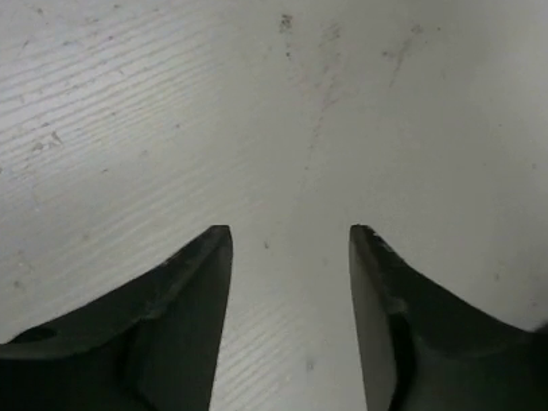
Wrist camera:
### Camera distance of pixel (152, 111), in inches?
Roughly 9 in from the viewpoint.

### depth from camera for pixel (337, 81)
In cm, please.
That's 28 cm.

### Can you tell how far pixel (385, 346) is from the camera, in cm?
The camera is 8 cm from pixel (385, 346).

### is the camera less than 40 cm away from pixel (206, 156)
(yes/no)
Yes.

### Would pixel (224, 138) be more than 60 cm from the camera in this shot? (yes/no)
No.

